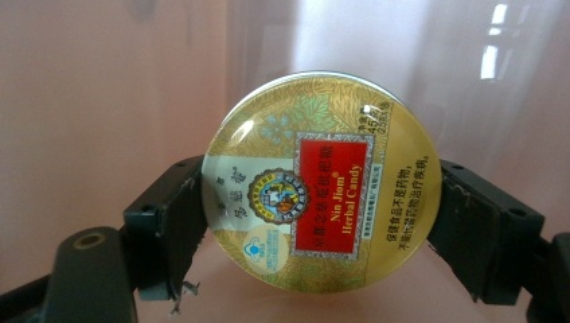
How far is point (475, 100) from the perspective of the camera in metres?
0.143

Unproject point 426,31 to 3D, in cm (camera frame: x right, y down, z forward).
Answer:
(6.7, -6.1, 13.5)

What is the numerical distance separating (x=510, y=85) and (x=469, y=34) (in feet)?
0.102

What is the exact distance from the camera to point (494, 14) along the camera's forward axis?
0.416 ft

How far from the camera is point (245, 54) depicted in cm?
15.2

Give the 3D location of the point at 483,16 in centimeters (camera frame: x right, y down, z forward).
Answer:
(8.8, -6.4, 12.8)

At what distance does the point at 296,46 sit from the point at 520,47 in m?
0.101

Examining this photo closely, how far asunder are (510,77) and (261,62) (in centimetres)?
11.9

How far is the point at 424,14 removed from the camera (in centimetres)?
13.3

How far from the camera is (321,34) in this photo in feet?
0.473

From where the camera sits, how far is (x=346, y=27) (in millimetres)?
141

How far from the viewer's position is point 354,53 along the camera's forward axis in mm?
145

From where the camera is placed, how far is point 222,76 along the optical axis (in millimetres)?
156

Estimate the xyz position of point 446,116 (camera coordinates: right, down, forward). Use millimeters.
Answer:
(83, -23, 148)

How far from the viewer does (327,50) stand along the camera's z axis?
0.482 feet

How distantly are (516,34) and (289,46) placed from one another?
102 millimetres
